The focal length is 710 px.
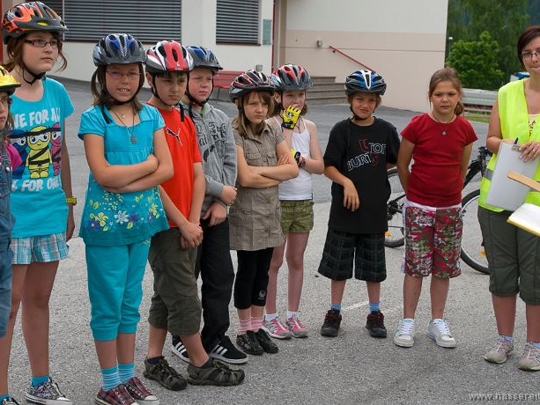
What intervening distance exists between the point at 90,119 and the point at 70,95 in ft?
50.0

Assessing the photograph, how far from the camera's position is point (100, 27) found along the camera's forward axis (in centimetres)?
2091

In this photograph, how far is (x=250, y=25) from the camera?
74.2ft

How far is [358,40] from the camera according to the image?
83.5ft

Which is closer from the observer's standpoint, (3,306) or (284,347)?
(3,306)

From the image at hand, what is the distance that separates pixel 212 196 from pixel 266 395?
1.24 m

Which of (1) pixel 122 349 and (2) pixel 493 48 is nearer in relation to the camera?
(1) pixel 122 349

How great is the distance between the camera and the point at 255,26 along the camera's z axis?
74.9 feet

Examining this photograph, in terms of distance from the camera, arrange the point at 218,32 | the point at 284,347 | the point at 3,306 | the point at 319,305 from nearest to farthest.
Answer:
the point at 3,306 < the point at 284,347 < the point at 319,305 < the point at 218,32

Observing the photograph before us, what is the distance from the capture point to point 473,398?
4277 mm

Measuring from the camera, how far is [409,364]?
4.76m

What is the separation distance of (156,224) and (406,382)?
188 cm

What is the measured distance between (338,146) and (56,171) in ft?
7.15

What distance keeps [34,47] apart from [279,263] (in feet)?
7.67

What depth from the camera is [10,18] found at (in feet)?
11.8

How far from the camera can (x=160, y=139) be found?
12.8 feet

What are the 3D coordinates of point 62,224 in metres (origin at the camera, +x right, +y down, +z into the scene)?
(-1.11, 0.12, 3.78)

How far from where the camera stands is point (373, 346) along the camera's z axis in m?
5.05

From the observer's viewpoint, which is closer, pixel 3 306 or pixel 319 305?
pixel 3 306

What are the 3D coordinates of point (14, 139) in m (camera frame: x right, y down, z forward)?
(-1.29, -0.32, 3.57)

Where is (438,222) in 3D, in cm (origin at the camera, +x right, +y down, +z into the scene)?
(120, 14, 510)

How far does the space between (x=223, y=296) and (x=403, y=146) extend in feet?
5.74

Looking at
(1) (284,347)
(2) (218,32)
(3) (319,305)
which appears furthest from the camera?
(2) (218,32)
